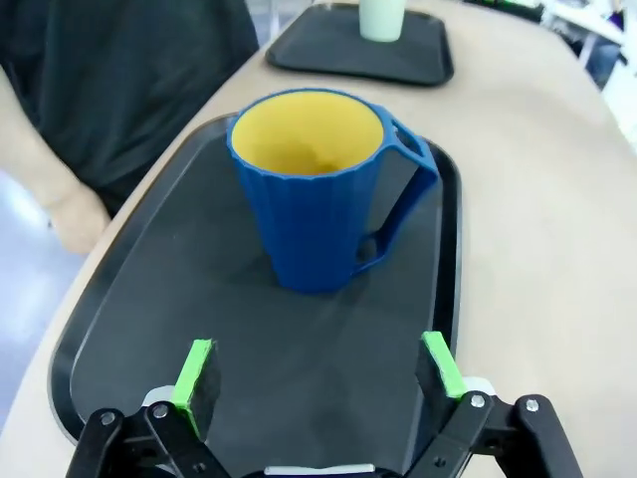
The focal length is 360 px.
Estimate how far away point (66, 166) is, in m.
0.339
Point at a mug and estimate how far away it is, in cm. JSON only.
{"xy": [309, 146], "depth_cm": 20.7}
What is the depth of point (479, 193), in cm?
30.5
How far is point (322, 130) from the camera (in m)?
0.201
